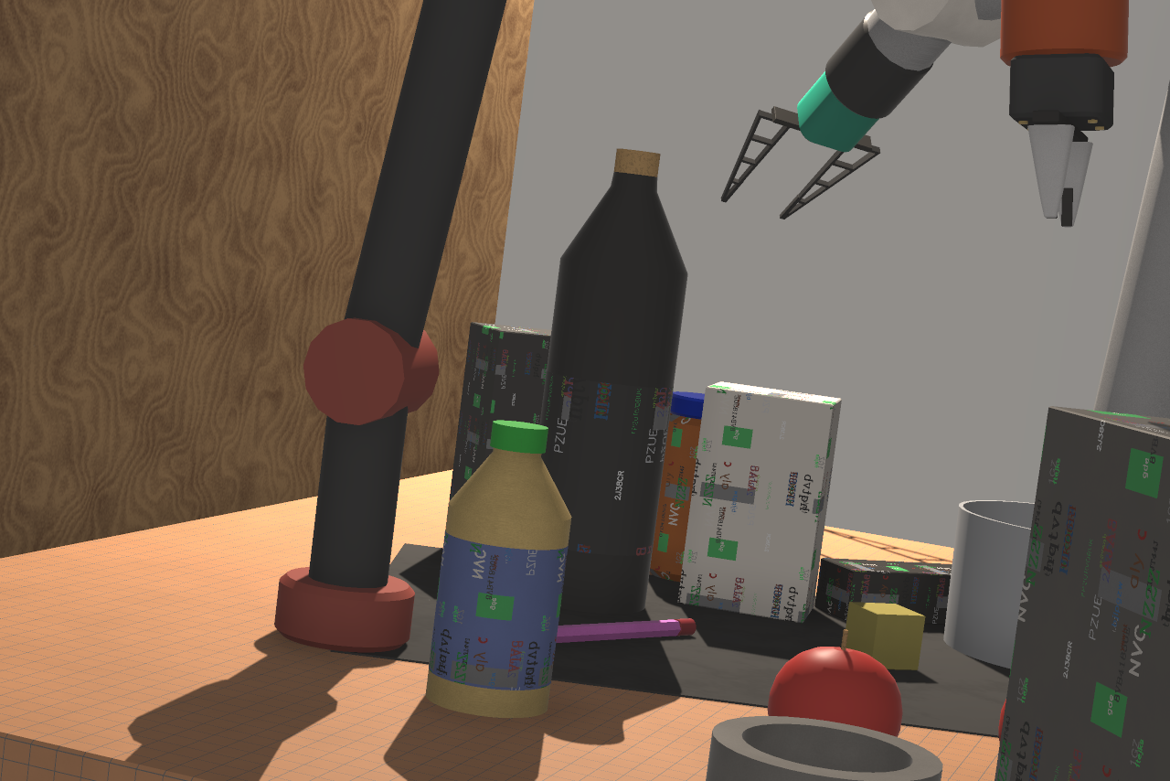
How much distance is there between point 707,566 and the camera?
1490mm

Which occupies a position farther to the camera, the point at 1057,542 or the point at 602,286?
the point at 602,286

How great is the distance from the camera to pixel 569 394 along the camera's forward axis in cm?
141.7

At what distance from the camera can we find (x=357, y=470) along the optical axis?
3.993 feet

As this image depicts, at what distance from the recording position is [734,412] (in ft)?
4.854

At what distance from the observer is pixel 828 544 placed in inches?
73.90

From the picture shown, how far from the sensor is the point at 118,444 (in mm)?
1476

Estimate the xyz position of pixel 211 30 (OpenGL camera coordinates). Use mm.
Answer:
(-267, 257, -1513)

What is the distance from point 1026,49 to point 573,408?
0.429 m

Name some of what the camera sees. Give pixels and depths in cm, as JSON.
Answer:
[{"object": "pencil", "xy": [625, 630], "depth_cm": 134.2}, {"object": "box", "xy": [759, 501], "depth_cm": 147.9}]

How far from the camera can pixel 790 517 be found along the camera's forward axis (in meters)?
1.476

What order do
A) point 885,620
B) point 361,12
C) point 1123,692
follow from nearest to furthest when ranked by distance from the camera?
point 1123,692
point 885,620
point 361,12

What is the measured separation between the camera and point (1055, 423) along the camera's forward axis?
38.93 inches

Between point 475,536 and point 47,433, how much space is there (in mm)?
415

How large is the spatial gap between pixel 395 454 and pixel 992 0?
755 mm

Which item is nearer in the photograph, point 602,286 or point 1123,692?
point 1123,692

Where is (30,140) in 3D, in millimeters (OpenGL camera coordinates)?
(-348, 157, -1326)

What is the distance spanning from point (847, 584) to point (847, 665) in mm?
448
